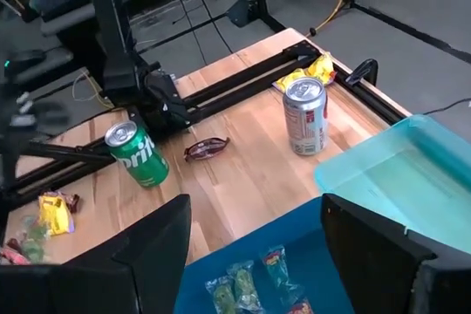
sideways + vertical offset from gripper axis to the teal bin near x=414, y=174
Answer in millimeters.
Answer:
Right: 259 mm / down: 115 mm.
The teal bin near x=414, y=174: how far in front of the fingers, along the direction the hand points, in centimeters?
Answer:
Approx. 28.8 cm.
